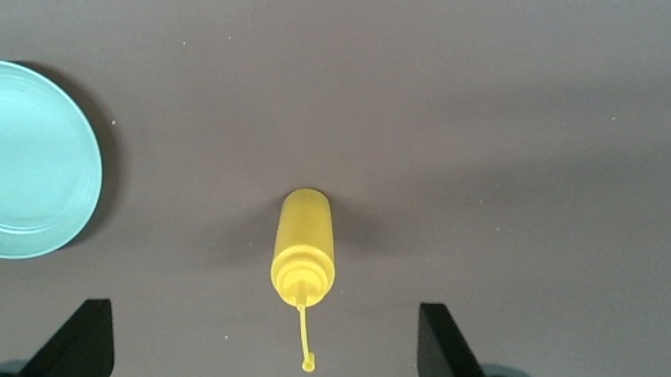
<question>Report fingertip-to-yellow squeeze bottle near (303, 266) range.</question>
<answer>0.218 m</answer>
